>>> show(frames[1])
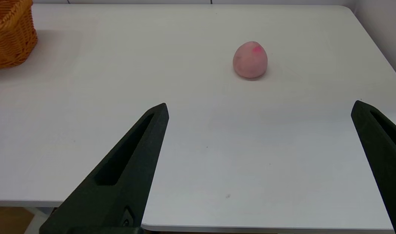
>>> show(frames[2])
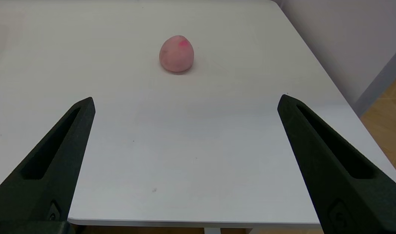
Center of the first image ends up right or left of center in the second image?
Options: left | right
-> left
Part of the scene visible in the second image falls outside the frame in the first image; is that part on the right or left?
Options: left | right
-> right
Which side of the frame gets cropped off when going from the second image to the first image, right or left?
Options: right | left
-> right
